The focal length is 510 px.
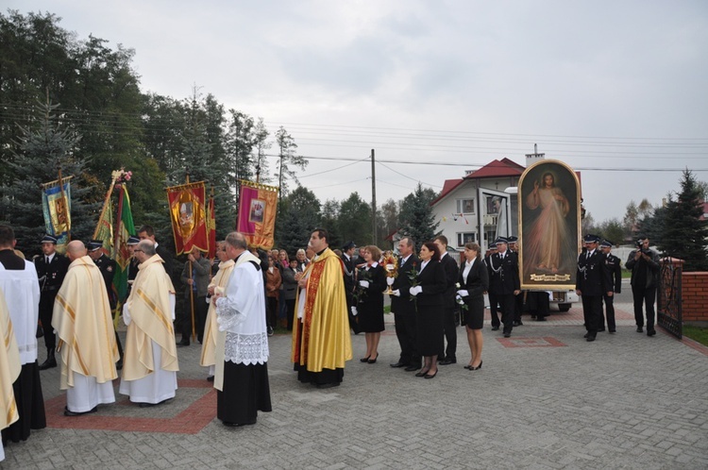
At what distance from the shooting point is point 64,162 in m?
15.2

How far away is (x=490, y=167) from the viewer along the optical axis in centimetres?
4528

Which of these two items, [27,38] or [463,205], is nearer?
[27,38]

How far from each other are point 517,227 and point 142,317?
405 inches

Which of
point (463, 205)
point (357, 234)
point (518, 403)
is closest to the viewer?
point (518, 403)

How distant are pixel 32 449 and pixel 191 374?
3187 mm

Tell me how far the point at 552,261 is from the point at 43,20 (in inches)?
1306

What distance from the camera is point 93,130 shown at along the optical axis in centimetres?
3127

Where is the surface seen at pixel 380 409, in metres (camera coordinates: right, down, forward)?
(0.32, 2.05, 6.04)

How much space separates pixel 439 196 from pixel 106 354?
44.4m

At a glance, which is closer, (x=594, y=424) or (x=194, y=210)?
(x=594, y=424)

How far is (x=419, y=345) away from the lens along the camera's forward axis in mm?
7641

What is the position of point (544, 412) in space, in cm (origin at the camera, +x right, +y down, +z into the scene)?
(213, 199, 575)

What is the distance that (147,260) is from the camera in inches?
255

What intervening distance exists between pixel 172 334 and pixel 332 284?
7.20 feet

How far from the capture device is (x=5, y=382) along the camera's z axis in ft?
14.8

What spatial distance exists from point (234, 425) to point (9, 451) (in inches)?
82.2

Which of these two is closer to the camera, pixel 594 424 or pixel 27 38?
pixel 594 424

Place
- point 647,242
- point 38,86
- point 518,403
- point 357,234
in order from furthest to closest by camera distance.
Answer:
1. point 357,234
2. point 38,86
3. point 647,242
4. point 518,403

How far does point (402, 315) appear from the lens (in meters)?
8.47

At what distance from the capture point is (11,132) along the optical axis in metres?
26.1

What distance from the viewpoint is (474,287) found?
28.6 feet

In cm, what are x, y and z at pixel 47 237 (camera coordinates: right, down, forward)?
(-512, 4, 858)
